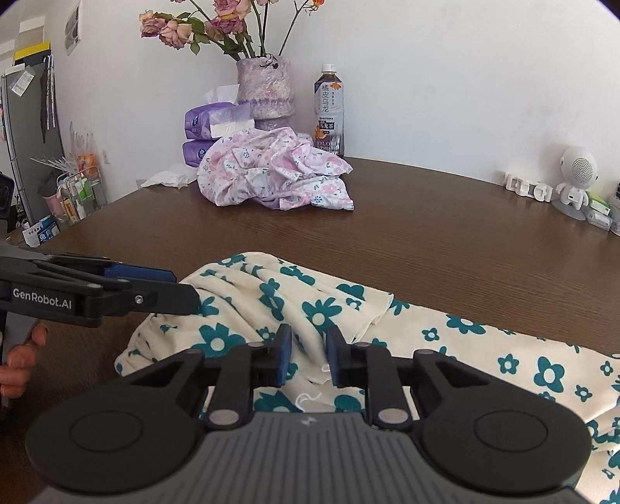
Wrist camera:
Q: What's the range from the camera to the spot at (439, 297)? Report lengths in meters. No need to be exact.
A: 0.23
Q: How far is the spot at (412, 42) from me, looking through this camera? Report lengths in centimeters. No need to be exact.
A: 43
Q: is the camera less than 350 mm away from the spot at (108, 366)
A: Yes
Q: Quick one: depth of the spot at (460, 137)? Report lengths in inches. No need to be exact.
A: 19
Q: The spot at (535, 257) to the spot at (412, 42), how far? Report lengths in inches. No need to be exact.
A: 19
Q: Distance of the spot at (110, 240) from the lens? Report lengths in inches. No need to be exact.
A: 13
